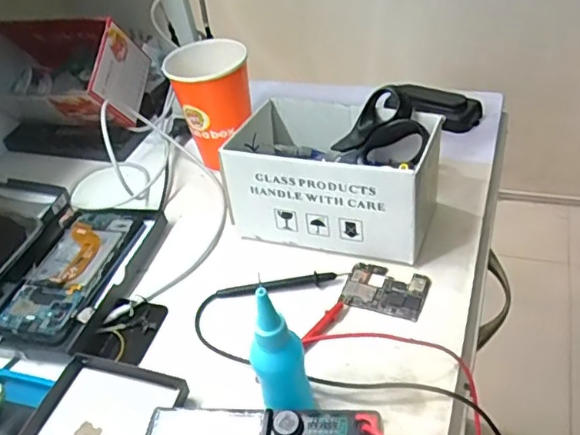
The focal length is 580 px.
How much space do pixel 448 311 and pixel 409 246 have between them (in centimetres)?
6.3

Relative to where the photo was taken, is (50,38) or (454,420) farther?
(50,38)

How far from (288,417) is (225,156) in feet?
0.796

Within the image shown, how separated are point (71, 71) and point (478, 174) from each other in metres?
0.528

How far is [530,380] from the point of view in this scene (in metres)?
1.304

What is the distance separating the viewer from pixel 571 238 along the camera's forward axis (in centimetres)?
151.5

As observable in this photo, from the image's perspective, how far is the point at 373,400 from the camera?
16.30 inches

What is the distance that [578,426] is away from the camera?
3.934 ft

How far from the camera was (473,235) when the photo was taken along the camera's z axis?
521mm

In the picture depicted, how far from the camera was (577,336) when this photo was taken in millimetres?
1308

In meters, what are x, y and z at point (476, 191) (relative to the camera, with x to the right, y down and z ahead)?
(0.184, -0.025, 0.571)

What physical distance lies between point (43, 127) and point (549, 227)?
1298 millimetres

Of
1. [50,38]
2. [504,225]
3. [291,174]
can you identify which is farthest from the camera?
[504,225]

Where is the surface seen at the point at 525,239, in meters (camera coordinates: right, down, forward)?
(0.619, 0.058, 1.524)

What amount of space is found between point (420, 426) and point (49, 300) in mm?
331

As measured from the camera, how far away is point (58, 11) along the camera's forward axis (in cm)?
88.8

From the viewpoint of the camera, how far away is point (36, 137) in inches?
29.82

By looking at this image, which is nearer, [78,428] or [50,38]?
[78,428]

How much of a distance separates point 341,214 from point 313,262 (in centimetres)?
6.9

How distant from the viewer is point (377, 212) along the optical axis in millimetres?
480

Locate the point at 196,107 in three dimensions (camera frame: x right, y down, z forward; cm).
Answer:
(-9.7, -11.4, 60.3)

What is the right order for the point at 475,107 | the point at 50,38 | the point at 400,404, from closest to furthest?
1. the point at 400,404
2. the point at 475,107
3. the point at 50,38

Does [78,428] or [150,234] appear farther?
[150,234]
